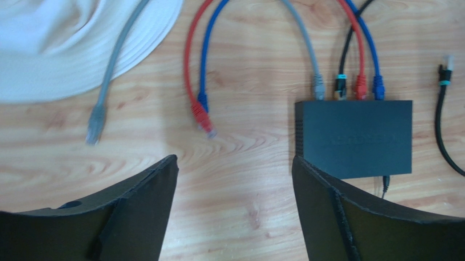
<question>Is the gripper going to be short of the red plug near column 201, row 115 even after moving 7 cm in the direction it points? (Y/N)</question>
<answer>Y</answer>
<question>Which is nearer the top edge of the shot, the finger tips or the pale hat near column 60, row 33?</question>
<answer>the pale hat near column 60, row 33</answer>
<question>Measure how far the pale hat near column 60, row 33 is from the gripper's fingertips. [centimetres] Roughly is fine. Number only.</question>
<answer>20</answer>
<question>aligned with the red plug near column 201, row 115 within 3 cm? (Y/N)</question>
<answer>N</answer>
